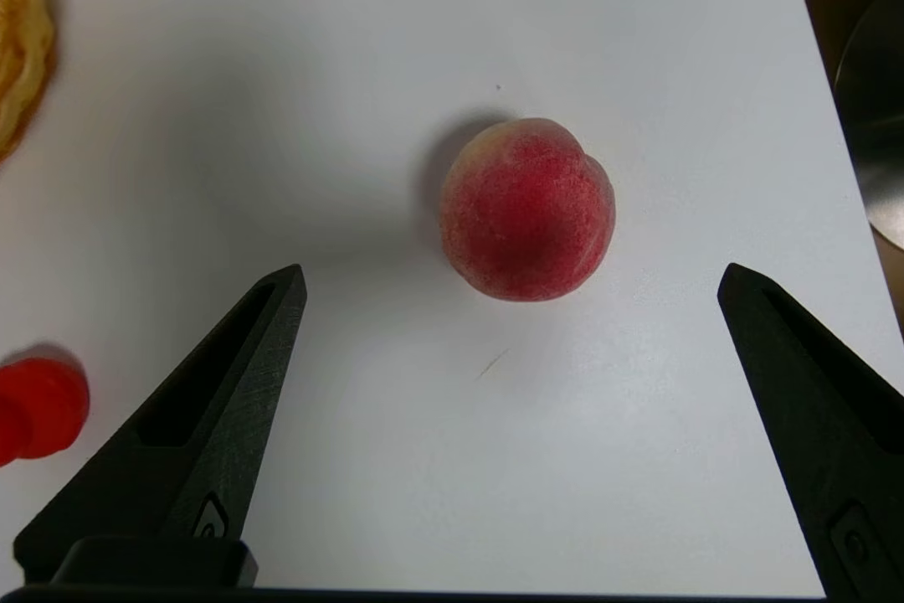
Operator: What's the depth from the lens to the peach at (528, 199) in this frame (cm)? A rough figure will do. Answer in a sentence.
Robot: The camera sees the peach at (528, 199) at a depth of 19 cm.
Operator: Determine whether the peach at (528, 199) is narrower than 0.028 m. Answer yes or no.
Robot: No
